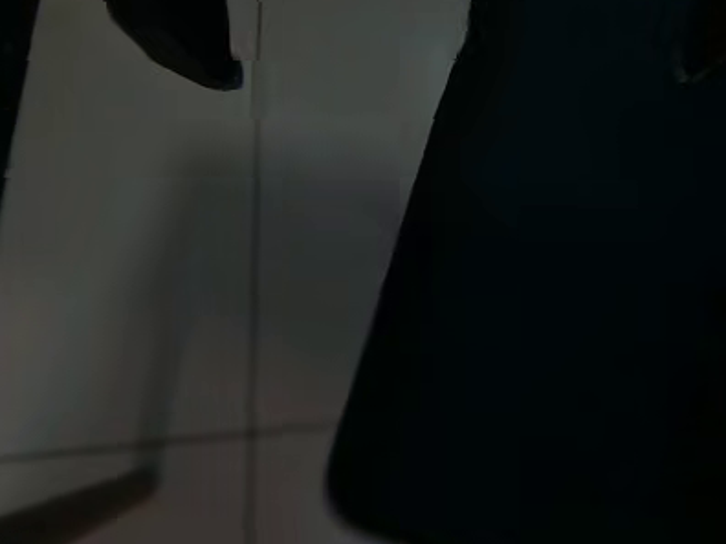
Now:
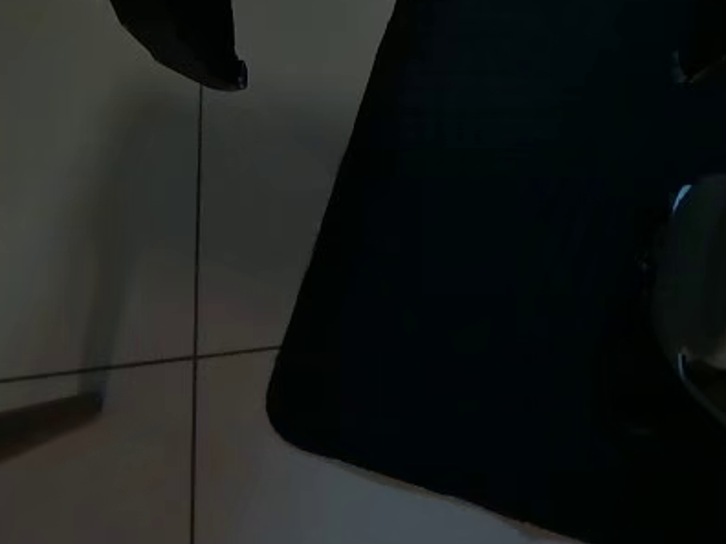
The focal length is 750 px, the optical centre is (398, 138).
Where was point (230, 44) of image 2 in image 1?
on the gripper
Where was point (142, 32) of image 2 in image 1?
on the gripper
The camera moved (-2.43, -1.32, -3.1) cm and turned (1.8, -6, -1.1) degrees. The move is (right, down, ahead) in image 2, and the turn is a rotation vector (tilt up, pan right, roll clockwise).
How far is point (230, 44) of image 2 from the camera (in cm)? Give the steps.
In image 1: it moves with the camera, so can't triangulate
Estimated depth ≈ 10.8 cm
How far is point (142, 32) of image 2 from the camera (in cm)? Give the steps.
In image 1: it moves with the camera, so can't triangulate
Estimated depth ≈ 9.3 cm
